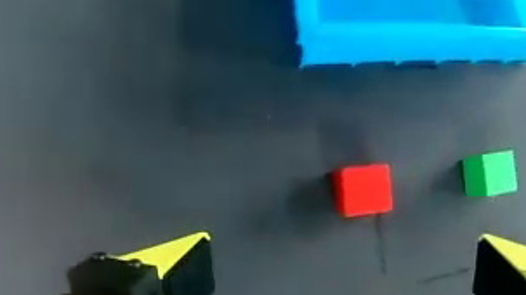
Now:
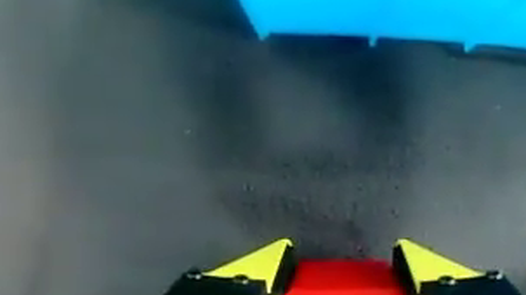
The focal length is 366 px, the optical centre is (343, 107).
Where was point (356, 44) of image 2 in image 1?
[345, 67]
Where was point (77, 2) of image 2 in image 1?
[177, 49]
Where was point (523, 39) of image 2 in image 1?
[425, 56]
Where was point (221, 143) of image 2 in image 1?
[287, 120]
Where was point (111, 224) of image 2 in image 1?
[228, 173]
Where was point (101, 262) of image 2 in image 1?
[221, 197]
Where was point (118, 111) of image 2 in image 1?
[225, 110]
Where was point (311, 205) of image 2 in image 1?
[335, 144]
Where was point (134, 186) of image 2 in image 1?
[241, 149]
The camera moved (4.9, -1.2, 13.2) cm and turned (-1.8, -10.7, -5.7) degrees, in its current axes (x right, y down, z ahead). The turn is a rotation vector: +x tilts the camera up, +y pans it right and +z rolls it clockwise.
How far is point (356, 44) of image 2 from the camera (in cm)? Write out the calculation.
Match in image 1: (345, 67)
Lens distortion: small
Without the rotation = (345, 67) rotated by (1.8, 10.7, 5.7) degrees = (419, 58)
Parallax in x = 419 - 356 = 63 px
Pixels from centre = 419 - 343 = 76 px
Depth = (focal length * move right - pixels from centre * move ahead) / parallax = (366 * 4.9 - 76 * 13.2) / 63 = (1793.4 - 1003.2) / 63 = 790.2 / 63 = 12.5 cm
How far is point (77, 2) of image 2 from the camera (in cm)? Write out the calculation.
Match in image 1: (177, 49)
Lens distortion: too large to triangulate
Depth by eye ≈ 12.4 cm
